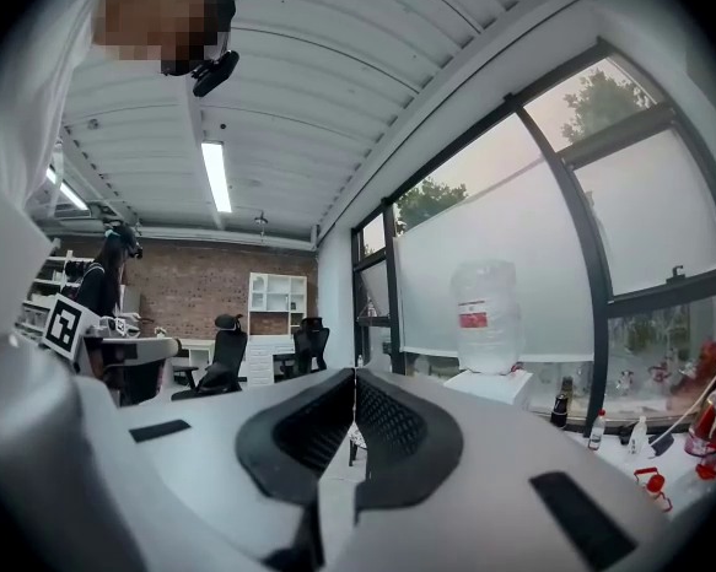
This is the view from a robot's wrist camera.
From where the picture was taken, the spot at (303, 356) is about 85.3 in away.
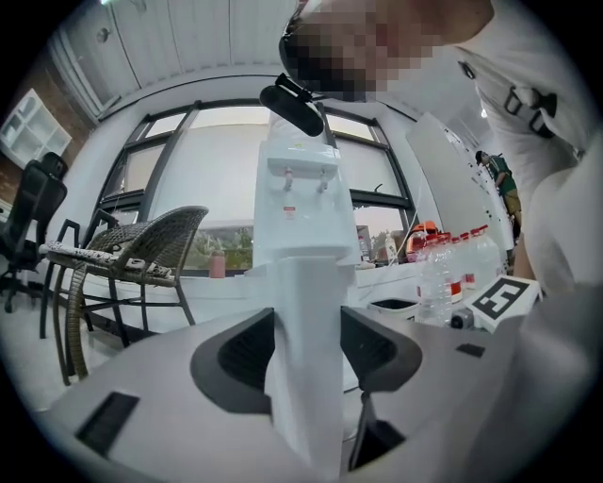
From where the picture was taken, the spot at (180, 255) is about 15.9 in away.
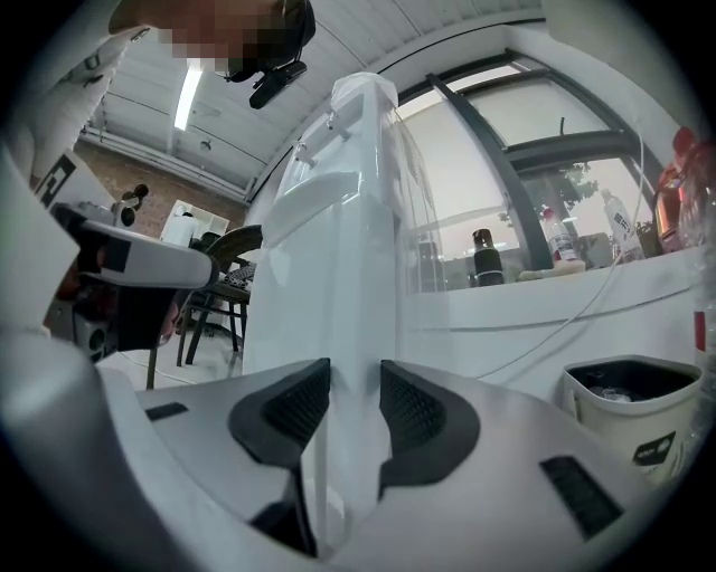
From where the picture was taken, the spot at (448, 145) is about 32.4 in away.
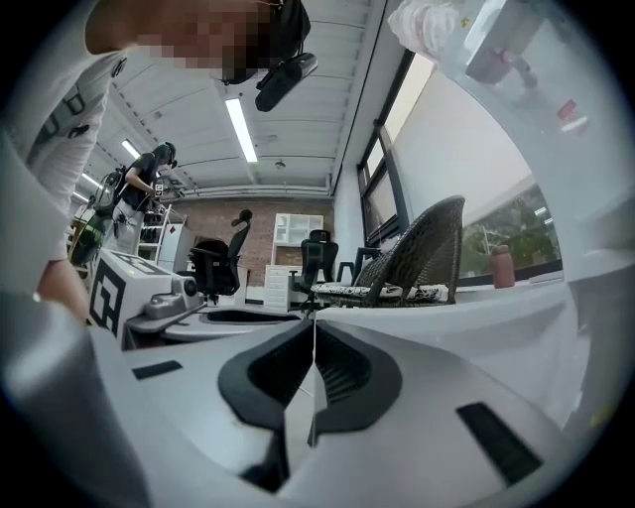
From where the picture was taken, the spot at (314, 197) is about 138.2 in away.
